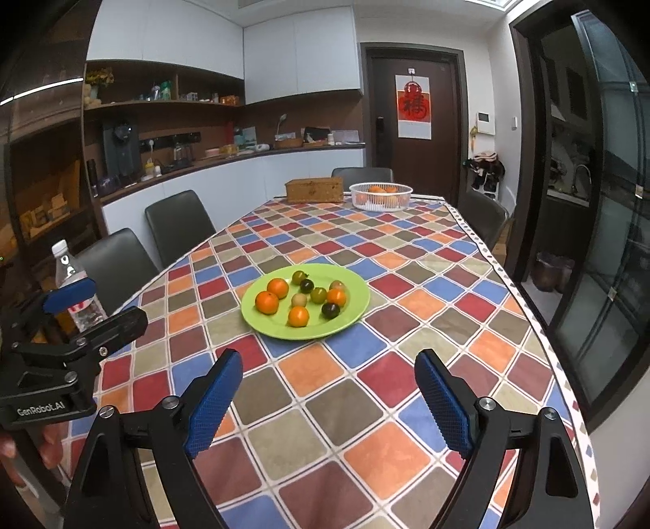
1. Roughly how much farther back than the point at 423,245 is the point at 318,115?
1.34 m
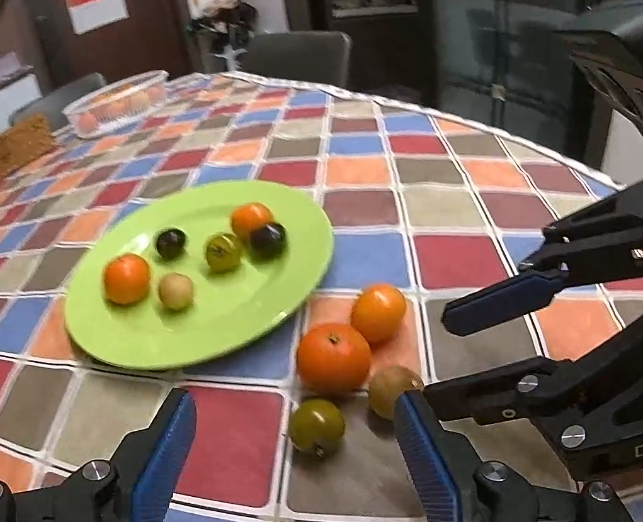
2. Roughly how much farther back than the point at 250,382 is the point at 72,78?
1.55 m
